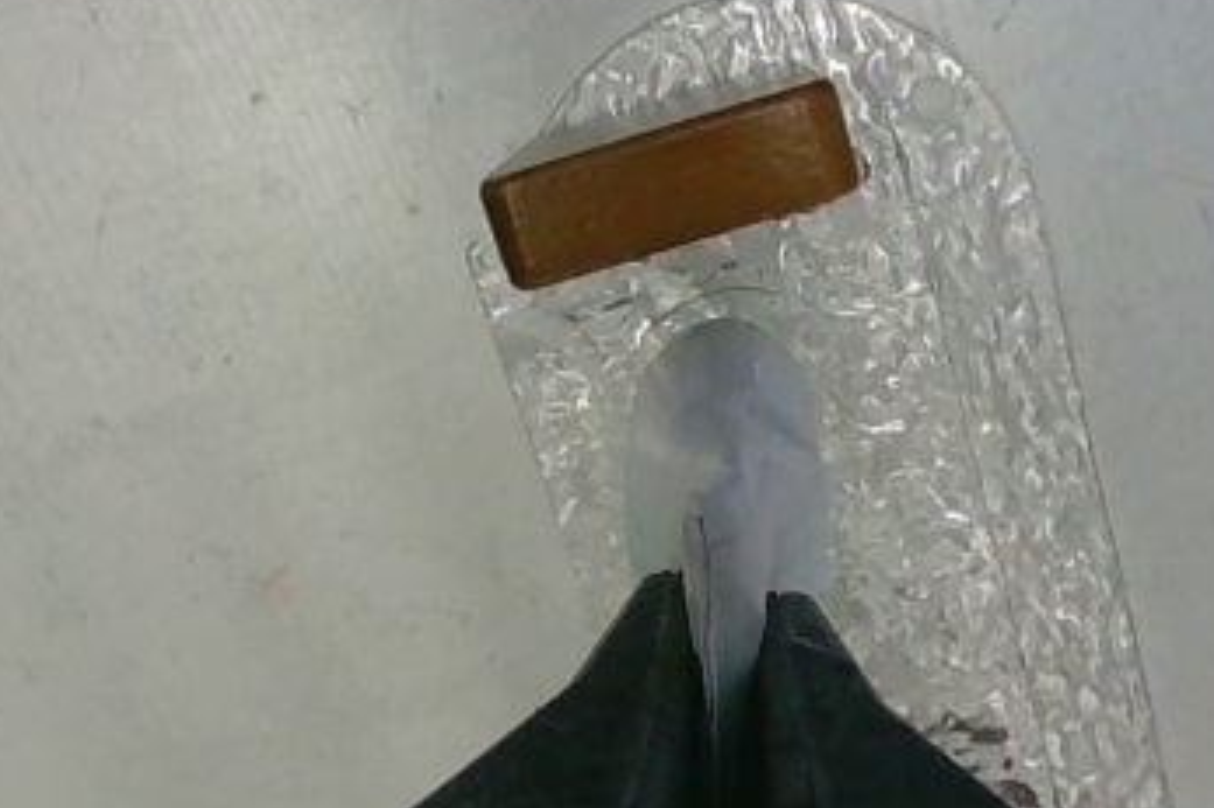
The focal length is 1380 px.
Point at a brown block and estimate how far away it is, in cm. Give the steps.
Location: (771, 155)
Endpoints: (497, 236), (849, 133)
Size in the image = √((849 − 497)² + (236 − 133)²) = 367 px
Real size ≈ 5.9 cm
Depth = focal length × real size / size in the image = 1380 × 5.9 / 367 = 22.2 cm
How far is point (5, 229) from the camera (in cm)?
29.9
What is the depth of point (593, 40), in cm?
29.0
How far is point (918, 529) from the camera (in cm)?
32.6
